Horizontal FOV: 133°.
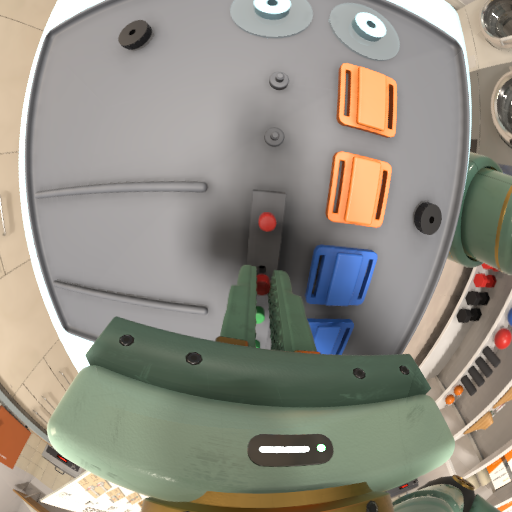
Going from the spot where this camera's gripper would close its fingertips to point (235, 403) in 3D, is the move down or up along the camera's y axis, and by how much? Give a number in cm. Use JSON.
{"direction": "down", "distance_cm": 1.9}

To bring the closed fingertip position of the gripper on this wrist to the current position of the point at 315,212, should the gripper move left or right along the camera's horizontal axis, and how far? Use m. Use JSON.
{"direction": "right", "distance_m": 0.041}

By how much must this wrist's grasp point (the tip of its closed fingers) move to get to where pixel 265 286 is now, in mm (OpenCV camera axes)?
(2, 3, -6)

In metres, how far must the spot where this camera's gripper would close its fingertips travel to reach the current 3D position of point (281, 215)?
0.048

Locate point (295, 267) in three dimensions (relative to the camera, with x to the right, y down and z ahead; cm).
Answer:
(3.3, 1.0, 18.2)

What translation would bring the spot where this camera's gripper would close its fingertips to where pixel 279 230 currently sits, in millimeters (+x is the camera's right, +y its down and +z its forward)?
(13, -36, 8)

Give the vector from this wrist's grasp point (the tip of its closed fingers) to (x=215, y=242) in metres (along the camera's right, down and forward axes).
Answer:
(-0.037, -0.028, 0.022)

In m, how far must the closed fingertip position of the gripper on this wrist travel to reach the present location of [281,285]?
0.025

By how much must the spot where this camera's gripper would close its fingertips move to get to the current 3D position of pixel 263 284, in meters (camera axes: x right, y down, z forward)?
(0.001, 0.002, -0.006)

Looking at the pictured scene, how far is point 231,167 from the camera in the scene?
0.497ft

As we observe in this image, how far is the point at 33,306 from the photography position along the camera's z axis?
2.618 feet

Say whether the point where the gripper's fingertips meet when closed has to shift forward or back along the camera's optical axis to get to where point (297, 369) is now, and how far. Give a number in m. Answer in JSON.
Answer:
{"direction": "back", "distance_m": 0.095}

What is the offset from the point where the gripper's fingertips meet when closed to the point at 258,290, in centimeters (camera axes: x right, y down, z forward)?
(-0.3, 0.6, -0.4)

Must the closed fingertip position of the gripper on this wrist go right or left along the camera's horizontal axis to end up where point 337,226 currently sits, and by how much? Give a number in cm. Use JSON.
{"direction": "right", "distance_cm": 6.1}

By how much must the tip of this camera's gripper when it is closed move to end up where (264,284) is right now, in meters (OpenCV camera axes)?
(0.001, 0.002, -0.006)

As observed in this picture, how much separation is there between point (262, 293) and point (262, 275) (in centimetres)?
1.3

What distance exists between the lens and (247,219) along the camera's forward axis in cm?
16.7

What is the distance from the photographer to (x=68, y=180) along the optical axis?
15.1cm
